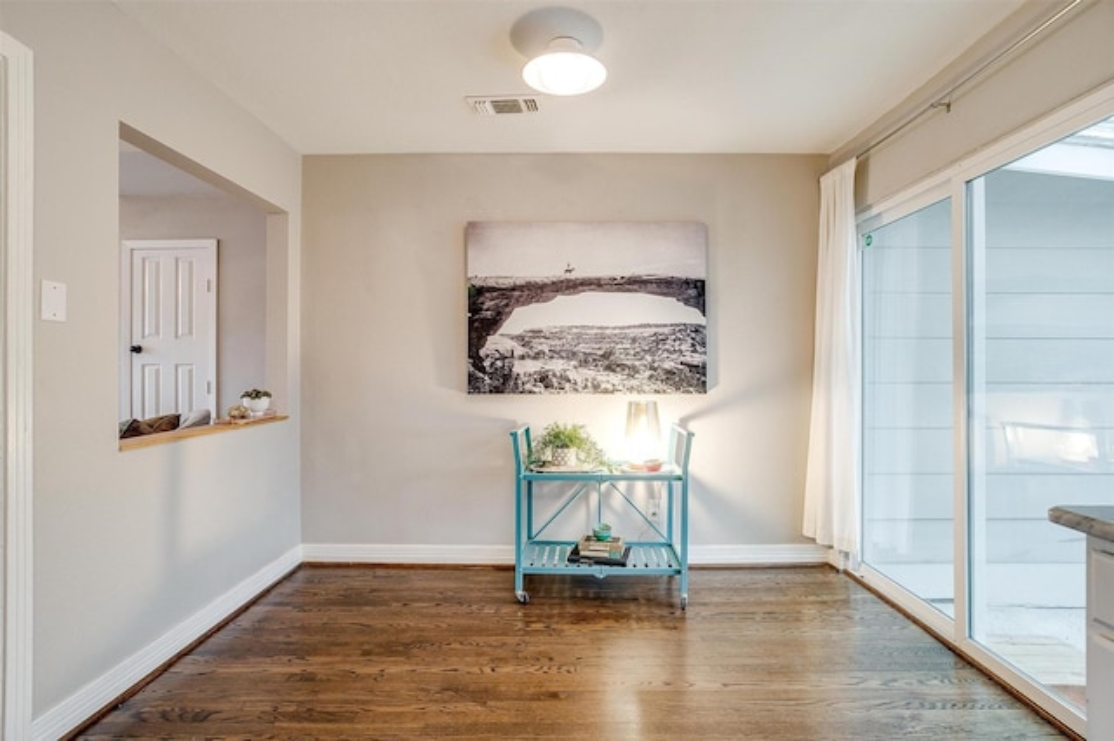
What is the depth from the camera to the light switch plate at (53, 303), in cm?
171.2
